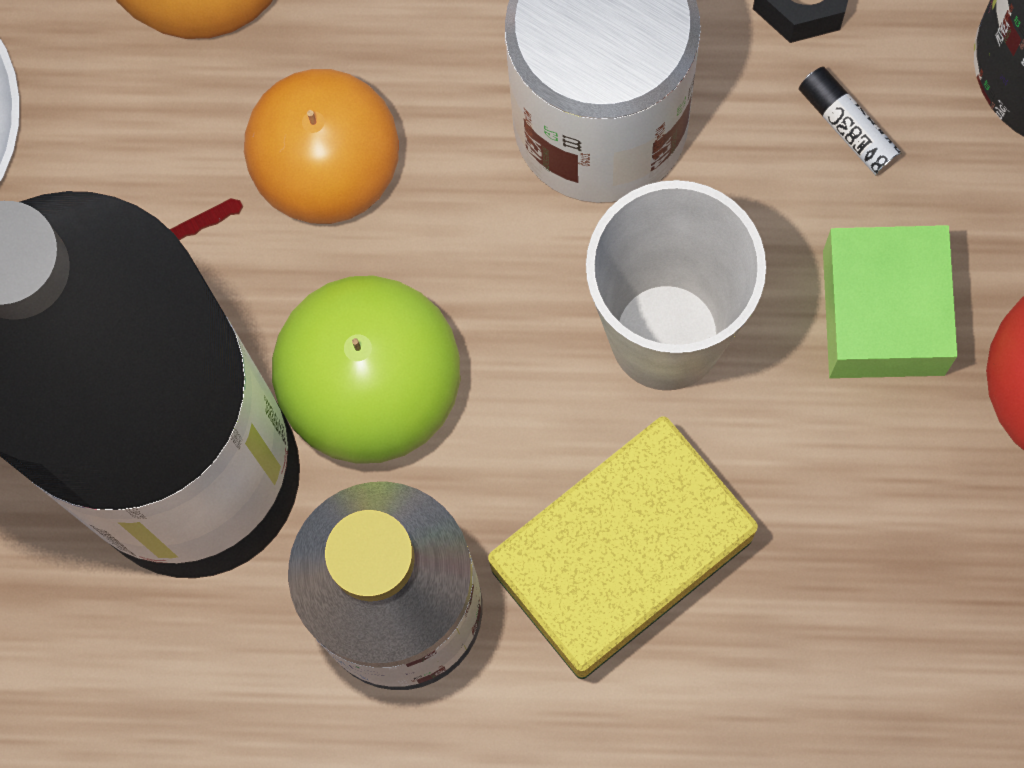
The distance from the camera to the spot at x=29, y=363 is 65.6 cm.
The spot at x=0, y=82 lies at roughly 94.6 cm from the camera.
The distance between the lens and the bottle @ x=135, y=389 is 67.9 cm.
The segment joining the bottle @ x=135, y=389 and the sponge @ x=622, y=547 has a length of 26.2 cm.
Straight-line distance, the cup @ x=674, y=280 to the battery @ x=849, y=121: 10.0 cm.
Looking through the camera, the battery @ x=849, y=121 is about 93.9 cm away.
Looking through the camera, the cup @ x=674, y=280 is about 92.8 cm away.
